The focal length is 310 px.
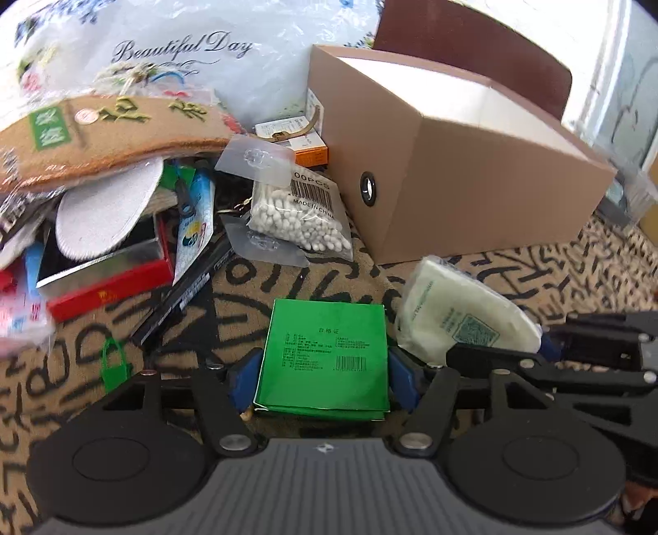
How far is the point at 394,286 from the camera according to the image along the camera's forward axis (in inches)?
8.31

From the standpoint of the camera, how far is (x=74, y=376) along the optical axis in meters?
0.133

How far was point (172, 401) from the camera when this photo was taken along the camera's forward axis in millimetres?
87

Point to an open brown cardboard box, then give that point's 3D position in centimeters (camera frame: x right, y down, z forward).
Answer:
(465, 165), at (8.8, -7.0, 16.6)

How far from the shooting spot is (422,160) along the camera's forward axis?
16.0 centimetres

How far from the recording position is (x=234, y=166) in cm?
20.3

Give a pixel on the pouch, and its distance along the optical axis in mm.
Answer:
(461, 317), 142 mm

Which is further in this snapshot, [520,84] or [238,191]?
[520,84]

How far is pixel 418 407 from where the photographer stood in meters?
0.074

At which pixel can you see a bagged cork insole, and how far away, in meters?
(115,132), 0.139 meters

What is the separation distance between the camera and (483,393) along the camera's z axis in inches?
3.37

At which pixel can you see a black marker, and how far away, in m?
(185, 296), 0.176 m

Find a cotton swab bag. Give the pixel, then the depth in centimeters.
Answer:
(300, 214), 20.5 centimeters

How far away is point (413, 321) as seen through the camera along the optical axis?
6.28 inches

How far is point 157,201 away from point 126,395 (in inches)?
5.53

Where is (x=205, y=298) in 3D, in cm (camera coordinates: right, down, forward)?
(-7.6, 1.3, 18.7)

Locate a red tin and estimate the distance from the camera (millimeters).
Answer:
(107, 276), 161 millimeters

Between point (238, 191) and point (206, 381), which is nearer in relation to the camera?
point (206, 381)

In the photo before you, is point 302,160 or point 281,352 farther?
point 302,160

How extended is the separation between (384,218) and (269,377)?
0.128 m

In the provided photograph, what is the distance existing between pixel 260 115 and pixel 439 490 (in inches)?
16.17

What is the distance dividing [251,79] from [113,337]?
32.5 centimetres

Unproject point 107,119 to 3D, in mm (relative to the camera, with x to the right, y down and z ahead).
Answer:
(-137, -101, 138)
